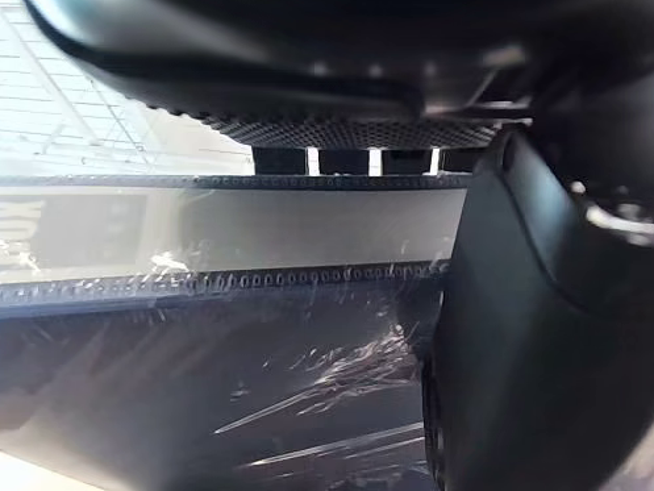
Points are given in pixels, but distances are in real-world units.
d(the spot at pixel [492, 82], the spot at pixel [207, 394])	0.11 m
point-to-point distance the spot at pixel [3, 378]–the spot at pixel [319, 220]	0.09 m
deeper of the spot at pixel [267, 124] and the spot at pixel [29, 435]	The spot at pixel [29, 435]
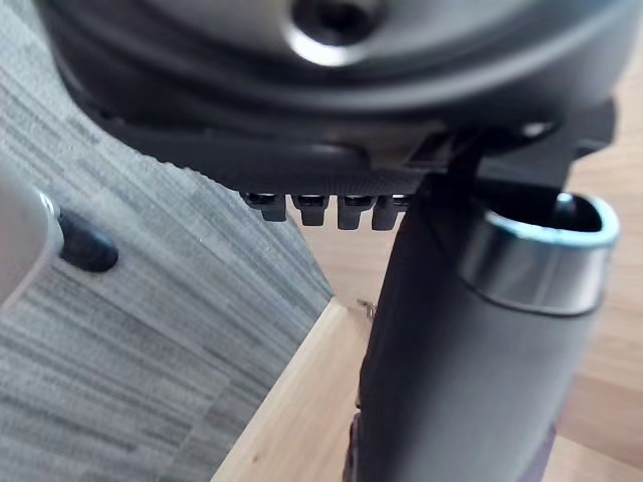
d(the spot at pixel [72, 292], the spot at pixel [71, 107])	0.29 m
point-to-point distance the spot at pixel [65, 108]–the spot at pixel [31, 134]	0.06 m
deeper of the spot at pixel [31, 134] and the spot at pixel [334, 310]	The spot at pixel [334, 310]
